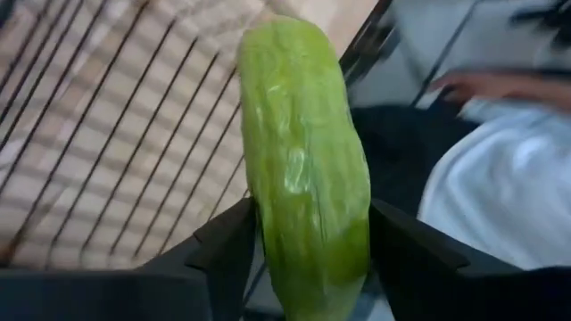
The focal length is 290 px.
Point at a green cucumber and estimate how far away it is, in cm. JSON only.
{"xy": [303, 160], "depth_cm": 8.4}
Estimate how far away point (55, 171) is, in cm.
25.2
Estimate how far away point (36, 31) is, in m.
0.215
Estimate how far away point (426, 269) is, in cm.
6.7
